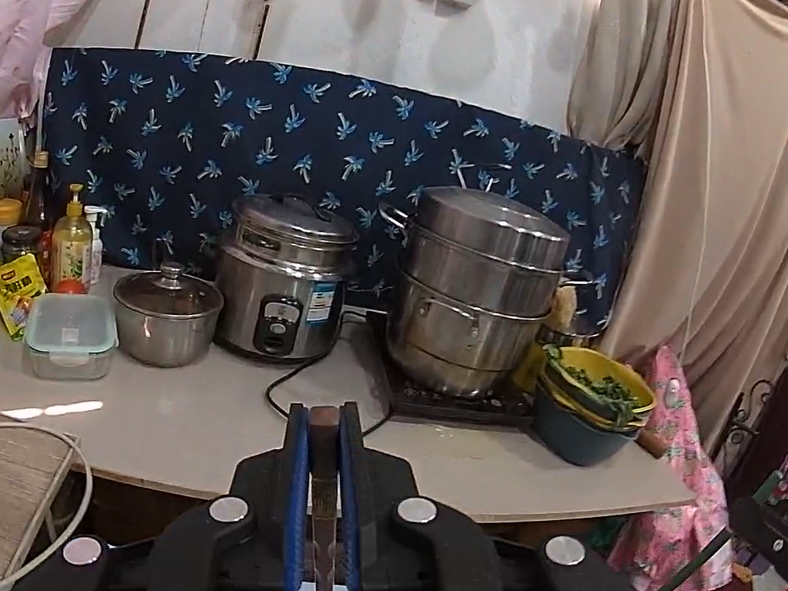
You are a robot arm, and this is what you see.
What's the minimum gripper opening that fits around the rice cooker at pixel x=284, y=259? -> About 0.222 m across.
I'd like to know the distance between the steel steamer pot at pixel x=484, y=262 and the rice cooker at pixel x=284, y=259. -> Best guess: 0.315 m.
